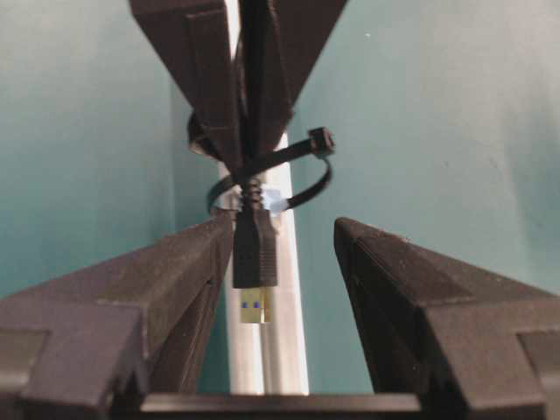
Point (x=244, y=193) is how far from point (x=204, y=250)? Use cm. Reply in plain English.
It's about 8 centimeters.
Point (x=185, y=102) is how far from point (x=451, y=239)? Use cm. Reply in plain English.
It's about 14 centimeters.
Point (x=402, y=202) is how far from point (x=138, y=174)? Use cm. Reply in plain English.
It's about 12 centimeters.
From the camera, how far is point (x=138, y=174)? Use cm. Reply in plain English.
Roughly 26 centimeters.
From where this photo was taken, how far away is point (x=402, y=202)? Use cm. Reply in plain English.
Approximately 26 centimeters.
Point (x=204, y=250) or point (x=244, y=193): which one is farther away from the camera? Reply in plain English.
That would be point (x=244, y=193).
